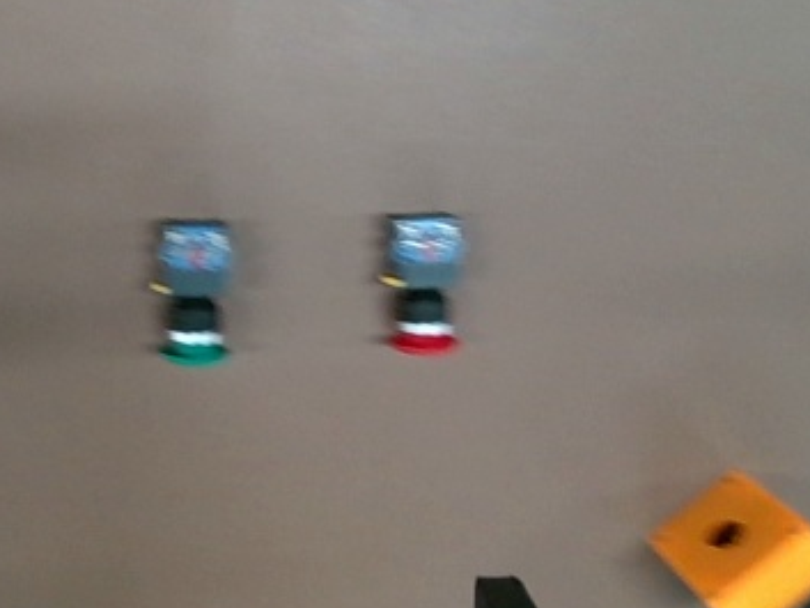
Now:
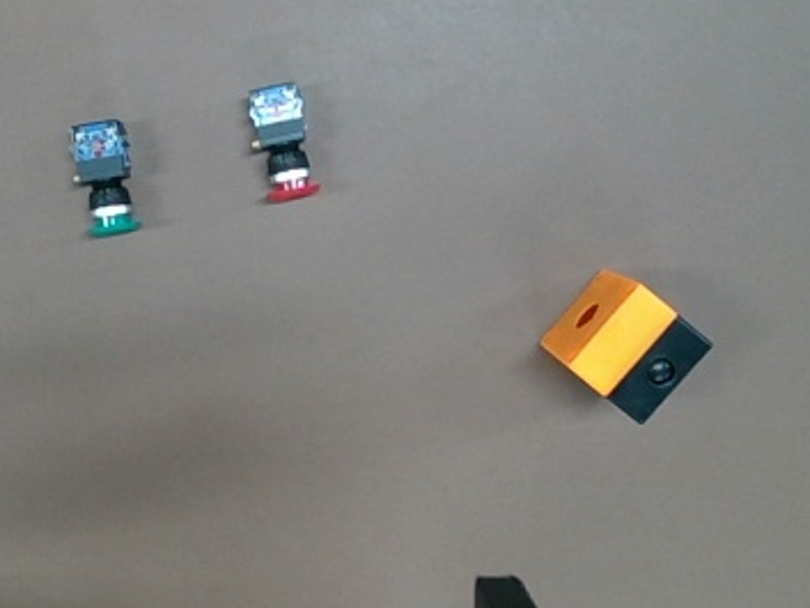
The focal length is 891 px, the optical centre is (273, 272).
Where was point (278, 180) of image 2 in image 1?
[409, 330]
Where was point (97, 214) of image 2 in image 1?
[178, 338]
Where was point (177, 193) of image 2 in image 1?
[276, 315]
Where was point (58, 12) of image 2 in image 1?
[167, 64]
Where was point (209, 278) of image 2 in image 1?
[295, 420]
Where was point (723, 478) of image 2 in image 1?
out of view
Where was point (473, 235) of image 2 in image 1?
[607, 412]
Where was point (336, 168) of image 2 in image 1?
[471, 314]
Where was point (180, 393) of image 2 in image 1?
[232, 545]
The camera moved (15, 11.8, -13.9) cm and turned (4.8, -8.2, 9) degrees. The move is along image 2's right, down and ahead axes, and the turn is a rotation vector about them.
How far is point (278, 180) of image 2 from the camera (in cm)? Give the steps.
In image 1: (409, 330)
Lens distortion: small
Without the rotation = (409, 330) rotated by (-4.8, 8.2, -9) degrees = (558, 375)
Shift in x = 558 - 278 = 280 px
Pixels from centre = 558 - 273 = 285 px
Depth = (focal length · move right - pixels from centre · move ahead) / shift = (891 · 15 - 285 · (-13.9)) / 280 = (13365 - (-3961.5)) / 280 = 17326.5 / 280 = 61.9 cm
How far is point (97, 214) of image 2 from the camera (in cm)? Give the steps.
In image 1: (178, 338)
Lens distortion: small
Without the rotation = (178, 338) rotated by (-4.8, 8.2, -9) degrees = (323, 417)
Shift in x = 323 - 97 = 226 px
Pixels from centre = 323 - 273 = 50 px
Depth = (focal length · move right - pixels from centre · move ahead) / shift = (891 · 15 - 50 · (-13.9)) / 226 = (13365 - (-695)) / 226 = 14060 / 226 = 62.2 cm
